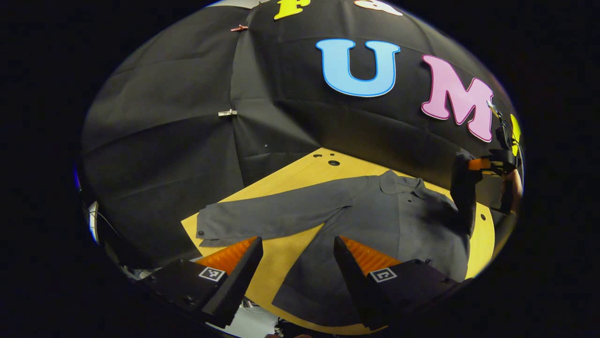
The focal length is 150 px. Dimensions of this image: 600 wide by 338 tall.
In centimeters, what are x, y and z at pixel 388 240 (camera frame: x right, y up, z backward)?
(20.4, -17.7, -26.6)

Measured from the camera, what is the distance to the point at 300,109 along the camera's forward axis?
0.69m

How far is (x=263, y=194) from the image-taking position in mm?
445

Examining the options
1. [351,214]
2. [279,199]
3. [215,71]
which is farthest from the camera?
[215,71]

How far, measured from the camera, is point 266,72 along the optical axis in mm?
617

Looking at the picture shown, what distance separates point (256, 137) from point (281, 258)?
0.70m

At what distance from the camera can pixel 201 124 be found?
0.57 m

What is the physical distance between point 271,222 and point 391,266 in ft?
1.00

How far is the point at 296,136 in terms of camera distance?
0.79 m

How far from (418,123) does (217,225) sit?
728 mm

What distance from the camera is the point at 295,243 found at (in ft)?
0.93

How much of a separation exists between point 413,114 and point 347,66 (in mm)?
320

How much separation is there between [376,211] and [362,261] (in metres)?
0.33

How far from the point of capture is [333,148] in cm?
75.0

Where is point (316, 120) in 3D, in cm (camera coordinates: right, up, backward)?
(8.2, 28.3, -68.3)

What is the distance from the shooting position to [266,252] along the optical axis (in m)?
0.26

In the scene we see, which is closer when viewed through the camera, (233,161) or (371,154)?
(371,154)

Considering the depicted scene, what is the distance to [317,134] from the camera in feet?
2.44

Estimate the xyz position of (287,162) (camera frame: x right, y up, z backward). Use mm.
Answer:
(-73, 61, -868)

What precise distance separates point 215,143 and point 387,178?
813 mm

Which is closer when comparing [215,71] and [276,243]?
[276,243]

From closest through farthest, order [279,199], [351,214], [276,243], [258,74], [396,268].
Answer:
[396,268]
[276,243]
[351,214]
[279,199]
[258,74]

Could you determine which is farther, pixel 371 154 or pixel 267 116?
pixel 267 116
